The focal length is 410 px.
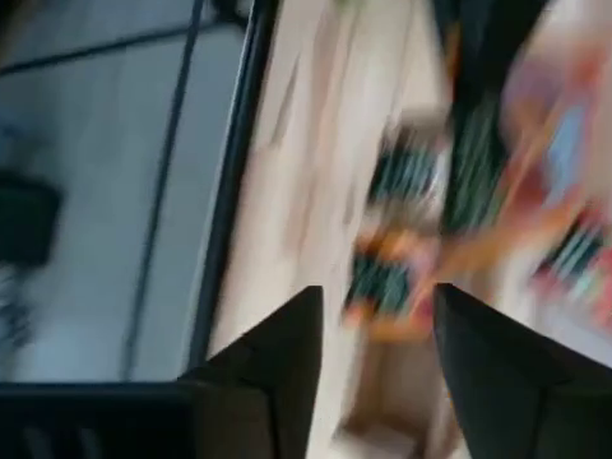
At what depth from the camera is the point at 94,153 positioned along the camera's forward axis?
2.41 m

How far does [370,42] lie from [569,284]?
28.7 cm

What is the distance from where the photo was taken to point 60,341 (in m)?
2.33

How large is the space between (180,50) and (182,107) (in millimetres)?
318

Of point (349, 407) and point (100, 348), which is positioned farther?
point (100, 348)

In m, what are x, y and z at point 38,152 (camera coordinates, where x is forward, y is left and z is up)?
(2.800, 1.705, 0.495)

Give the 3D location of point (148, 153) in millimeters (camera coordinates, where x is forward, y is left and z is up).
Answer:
(2104, 766, 372)

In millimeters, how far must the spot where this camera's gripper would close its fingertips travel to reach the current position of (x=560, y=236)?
234

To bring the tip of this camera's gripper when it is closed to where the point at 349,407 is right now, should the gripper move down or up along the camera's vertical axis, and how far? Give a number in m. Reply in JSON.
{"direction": "down", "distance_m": 0.113}

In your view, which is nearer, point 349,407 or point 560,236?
point 560,236

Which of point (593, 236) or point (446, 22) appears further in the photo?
point (593, 236)

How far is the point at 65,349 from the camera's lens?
2286 millimetres

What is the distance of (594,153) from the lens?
27.3cm

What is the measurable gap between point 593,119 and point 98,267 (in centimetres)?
233.3

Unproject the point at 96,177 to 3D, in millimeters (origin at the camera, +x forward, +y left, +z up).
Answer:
(2360, 1138, 282)

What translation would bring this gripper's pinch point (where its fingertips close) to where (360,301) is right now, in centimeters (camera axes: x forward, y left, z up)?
(18.3, -1.9, -3.1)

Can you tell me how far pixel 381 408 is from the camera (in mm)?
326

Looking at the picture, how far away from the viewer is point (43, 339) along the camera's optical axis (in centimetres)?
243.2

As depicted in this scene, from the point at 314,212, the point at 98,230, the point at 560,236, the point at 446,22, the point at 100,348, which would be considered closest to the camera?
the point at 446,22

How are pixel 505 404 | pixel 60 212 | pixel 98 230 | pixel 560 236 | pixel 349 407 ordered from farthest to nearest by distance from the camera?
pixel 60 212 → pixel 98 230 → pixel 349 407 → pixel 560 236 → pixel 505 404

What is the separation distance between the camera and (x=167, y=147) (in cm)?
202.7

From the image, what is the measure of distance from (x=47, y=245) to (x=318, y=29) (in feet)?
8.24

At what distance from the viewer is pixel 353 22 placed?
0.42m

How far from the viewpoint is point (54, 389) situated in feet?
0.12

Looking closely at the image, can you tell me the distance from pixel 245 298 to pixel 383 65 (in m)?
0.28

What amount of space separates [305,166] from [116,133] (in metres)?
2.18

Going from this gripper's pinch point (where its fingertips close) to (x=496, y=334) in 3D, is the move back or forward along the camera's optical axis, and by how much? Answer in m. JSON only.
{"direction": "back", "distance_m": 0.036}
